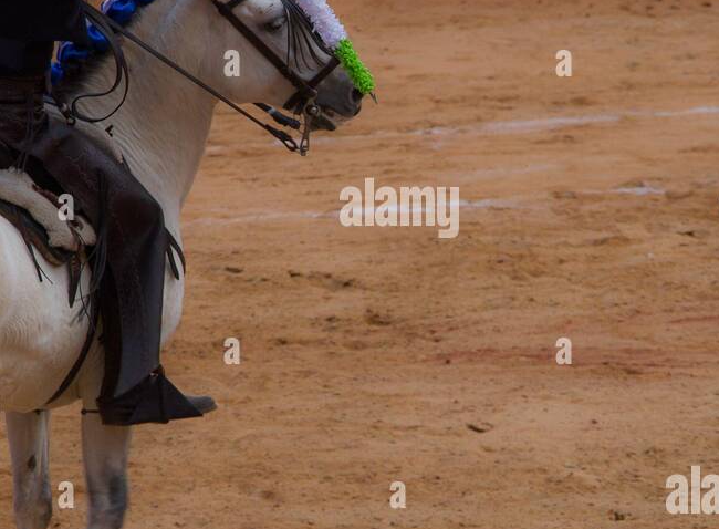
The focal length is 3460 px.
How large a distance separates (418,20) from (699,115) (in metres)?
6.10

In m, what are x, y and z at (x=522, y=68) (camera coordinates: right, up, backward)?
(1.14, 1.37, -24.14)

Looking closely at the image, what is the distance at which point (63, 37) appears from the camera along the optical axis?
378 inches

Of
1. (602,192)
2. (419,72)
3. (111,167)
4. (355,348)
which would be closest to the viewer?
(111,167)

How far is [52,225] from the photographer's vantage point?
932 cm

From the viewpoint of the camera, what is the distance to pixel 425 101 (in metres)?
23.0

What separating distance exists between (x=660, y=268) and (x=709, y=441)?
3.74 m

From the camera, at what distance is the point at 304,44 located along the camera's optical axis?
34.8ft

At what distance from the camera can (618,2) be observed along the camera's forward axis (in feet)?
89.2

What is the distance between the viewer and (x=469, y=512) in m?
12.4

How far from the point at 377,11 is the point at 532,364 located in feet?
43.1

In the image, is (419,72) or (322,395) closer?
(322,395)

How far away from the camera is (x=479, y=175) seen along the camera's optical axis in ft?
65.0

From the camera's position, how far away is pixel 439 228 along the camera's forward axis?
18.2 m

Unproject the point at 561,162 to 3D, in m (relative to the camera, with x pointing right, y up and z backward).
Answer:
(1.17, 0.60, -20.11)

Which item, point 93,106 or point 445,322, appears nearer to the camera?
point 93,106

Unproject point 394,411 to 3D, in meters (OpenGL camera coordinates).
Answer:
(0.14, -0.60, -14.25)

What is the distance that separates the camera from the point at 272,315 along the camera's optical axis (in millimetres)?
16397

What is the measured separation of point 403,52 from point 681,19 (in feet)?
7.25

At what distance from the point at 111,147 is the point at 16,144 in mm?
601

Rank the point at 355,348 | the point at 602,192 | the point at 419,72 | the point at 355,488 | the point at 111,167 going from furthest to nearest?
the point at 419,72 > the point at 602,192 > the point at 355,348 > the point at 355,488 > the point at 111,167

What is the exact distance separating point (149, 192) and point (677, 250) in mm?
7438

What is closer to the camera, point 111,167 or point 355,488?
point 111,167
